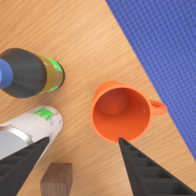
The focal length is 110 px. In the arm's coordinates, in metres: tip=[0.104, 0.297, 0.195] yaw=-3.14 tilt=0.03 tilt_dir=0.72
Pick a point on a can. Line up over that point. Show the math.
Can: pixel (21, 133)
Where the gripper would land: (91, 110)
Error right in the picture ≈ -0.077 m
Error up in the picture ≈ 0.004 m
Picture right, in the arm's axes = (cos(yaw), sin(yaw)) = (cos(-3.14), sin(-3.14)) = (-1.000, -0.002)
Picture up, in the arm's axes = (-sin(yaw), cos(yaw)) = (0.002, -1.000)
Move = error right × picture right + error up × picture up = -0.077 × (-1.000, -0.002) + 0.004 × (0.002, -1.000) = (0.077, -0.004) m
Goal = tip + move = (0.104, 0.297) + (0.077, -0.004) = (0.181, 0.293) m
Length of the move = √(0.077² + (-0.004)²) = 0.077 m
Lined up already (within 0.02 m)? 0.077 ≥ 0.02, so no
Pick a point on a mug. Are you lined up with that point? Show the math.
Mug: pixel (122, 112)
Where the gripper would land: (91, 110)
Error right in the picture ≈ 0.065 m
Error up in the picture ≈ 0.002 m
Picture right, in the arm's axes = (cos(yaw), sin(yaw)) = (cos(-3.14), sin(-3.14)) = (-1.000, -0.002)
Picture up, in the arm's axes = (-sin(yaw), cos(yaw)) = (0.002, -1.000)
Move = error right × picture right + error up × picture up = 0.065 × (-1.000, -0.002) + 0.002 × (0.002, -1.000) = (-0.065, -0.002) m
Goal = tip + move = (0.104, 0.297) + (-0.065, -0.002) = (0.039, 0.295) m
Length of the move = √((-0.065)² + (-0.002)²) = 0.065 m
Lined up (within 0.02 m)? 0.065 ≥ 0.02, so no
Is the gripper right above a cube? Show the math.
Cube: pixel (57, 180)
Where the gripper would land: (91, 110)
Error right in the picture ≈ -0.064 m
Error up in the picture ≈ -0.132 m
Picture right, in the arm's axes = (cos(yaw), sin(yaw)) = (cos(-3.14), sin(-3.14)) = (-1.000, -0.002)
Picture up, in the arm's axes = (-sin(yaw), cos(yaw)) = (0.002, -1.000)
Move = error right × picture right + error up × picture up = -0.064 × (-1.000, -0.002) + (-0.132) × (0.002, -1.000) = (0.064, 0.132) m
Goal = tip + move = (0.104, 0.297) + (0.064, 0.132) = (0.168, 0.429) m
Length of the move = √(0.064² + 0.132²) = 0.147 m
Lined up (within 0.02 m)? 0.147 ≥ 0.02, so no
